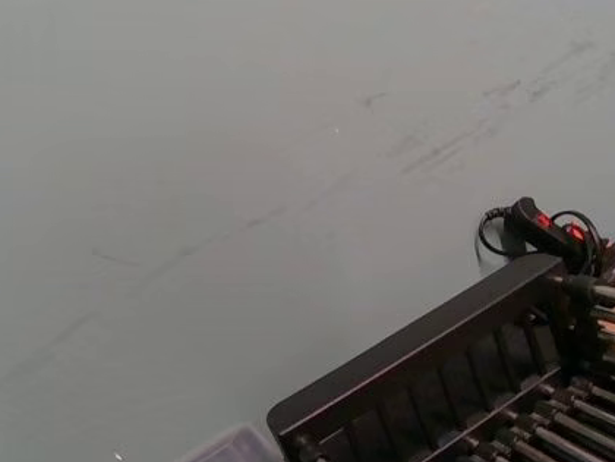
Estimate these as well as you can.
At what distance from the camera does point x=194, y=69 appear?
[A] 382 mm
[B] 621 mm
A

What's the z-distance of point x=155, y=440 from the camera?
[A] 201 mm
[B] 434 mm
B

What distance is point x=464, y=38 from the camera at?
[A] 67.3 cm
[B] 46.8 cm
B

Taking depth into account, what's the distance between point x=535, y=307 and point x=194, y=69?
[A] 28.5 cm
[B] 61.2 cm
A

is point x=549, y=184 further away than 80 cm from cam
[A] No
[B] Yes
A

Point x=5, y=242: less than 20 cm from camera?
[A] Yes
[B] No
B

